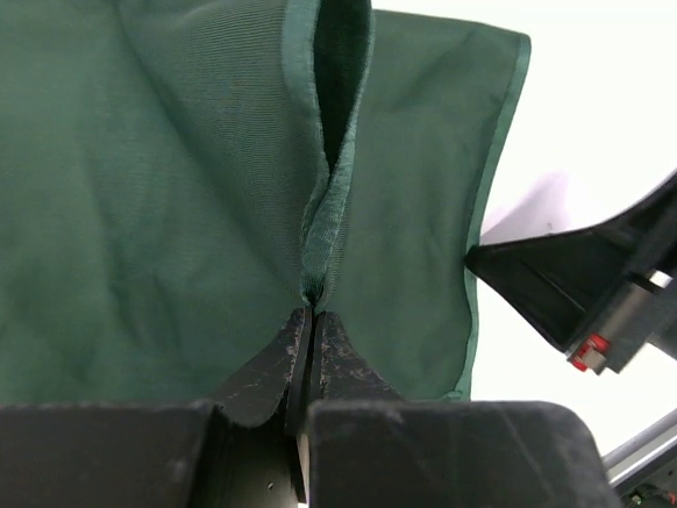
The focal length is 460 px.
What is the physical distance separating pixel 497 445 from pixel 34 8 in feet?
0.71

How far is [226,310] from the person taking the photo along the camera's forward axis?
22.0 centimetres

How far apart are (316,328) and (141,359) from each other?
13.2 cm

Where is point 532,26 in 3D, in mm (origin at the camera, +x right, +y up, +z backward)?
(107, 126, -255)

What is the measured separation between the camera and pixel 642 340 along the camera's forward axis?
192 millimetres

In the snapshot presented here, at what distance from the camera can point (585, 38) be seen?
0.887ft

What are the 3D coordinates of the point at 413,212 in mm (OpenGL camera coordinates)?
(42, 23, -257)

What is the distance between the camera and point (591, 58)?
27.5 centimetres

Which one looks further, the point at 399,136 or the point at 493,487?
the point at 399,136

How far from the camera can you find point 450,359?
0.962 feet

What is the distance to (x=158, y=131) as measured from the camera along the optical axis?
193mm

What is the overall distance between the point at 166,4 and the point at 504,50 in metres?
0.17

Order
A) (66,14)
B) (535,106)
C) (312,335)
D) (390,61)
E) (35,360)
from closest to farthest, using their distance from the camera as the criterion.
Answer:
1. (312,335)
2. (66,14)
3. (35,360)
4. (390,61)
5. (535,106)

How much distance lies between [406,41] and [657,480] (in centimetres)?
46.9

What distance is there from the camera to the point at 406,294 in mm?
269

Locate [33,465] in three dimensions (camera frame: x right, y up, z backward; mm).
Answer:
(-21, -15, -30)

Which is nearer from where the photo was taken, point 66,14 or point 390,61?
point 66,14

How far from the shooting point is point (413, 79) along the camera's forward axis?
237 millimetres

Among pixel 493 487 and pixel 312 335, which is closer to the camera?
pixel 493 487

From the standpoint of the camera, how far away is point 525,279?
24.8cm

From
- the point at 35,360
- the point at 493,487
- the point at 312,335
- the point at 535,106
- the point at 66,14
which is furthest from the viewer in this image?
the point at 535,106

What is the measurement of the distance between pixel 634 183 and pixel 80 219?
341 millimetres

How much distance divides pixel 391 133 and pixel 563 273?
0.374 ft
